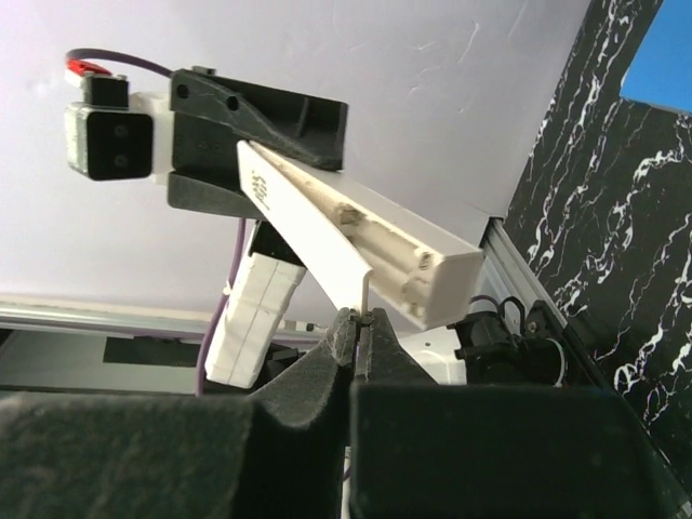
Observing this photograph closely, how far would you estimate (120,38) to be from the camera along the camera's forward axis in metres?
0.642

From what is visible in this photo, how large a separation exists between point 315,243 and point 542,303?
532mm

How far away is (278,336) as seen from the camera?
830 mm

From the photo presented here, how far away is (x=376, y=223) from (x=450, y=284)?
37mm

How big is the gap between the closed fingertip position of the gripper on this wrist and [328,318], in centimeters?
75.2

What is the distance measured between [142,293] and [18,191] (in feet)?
0.784

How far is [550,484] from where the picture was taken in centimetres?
2.8

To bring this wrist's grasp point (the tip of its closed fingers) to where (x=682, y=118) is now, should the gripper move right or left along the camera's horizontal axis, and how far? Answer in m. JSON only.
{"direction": "right", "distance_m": 0.329}

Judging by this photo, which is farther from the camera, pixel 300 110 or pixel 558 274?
pixel 558 274

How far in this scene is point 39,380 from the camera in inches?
135.68

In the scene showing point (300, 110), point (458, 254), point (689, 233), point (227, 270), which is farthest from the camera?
point (227, 270)

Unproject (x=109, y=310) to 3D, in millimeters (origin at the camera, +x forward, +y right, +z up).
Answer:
(863, -416, -91)

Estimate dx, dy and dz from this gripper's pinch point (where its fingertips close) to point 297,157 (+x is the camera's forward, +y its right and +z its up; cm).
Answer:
(8.2, -2.8, 6.9)

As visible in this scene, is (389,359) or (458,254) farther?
(458,254)

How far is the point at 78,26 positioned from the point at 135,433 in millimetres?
752

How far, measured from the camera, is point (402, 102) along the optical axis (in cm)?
69.8

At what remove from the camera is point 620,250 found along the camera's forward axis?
0.499 metres

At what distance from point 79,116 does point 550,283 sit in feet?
1.853

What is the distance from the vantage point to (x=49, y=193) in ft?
2.470

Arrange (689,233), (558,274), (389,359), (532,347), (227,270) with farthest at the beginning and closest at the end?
(227,270) > (558,274) > (532,347) > (689,233) > (389,359)

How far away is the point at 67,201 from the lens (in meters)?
0.761

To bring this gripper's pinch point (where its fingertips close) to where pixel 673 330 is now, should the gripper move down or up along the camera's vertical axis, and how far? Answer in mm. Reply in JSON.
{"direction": "down", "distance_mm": 48}

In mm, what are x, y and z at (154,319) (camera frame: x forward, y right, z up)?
(867, -341, -108)

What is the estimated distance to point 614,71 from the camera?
0.546 meters

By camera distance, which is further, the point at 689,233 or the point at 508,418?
the point at 689,233

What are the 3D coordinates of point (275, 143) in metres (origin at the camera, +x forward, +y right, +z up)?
(0.241, -0.035, 0.059)

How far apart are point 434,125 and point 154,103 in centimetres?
50.3
